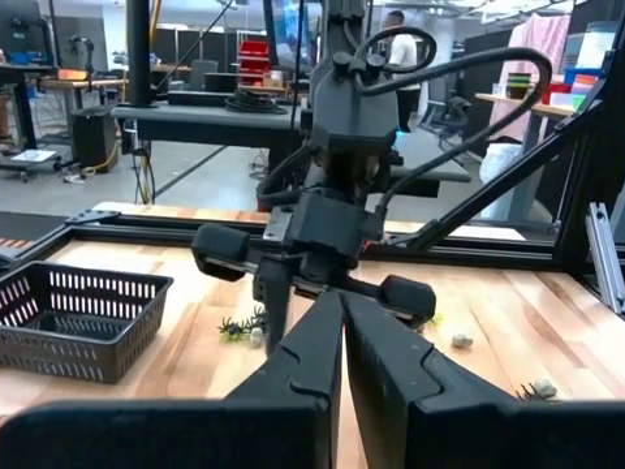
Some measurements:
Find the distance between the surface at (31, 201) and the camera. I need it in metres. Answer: ~3.091 metres
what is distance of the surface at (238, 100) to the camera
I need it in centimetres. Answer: ~101.0 centimetres
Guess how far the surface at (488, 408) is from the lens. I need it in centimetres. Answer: ~4.1 centimetres
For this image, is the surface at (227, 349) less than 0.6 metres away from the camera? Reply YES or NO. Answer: YES
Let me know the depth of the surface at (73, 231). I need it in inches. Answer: ~23.5 inches
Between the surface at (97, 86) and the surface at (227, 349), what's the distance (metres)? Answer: ~4.458 metres
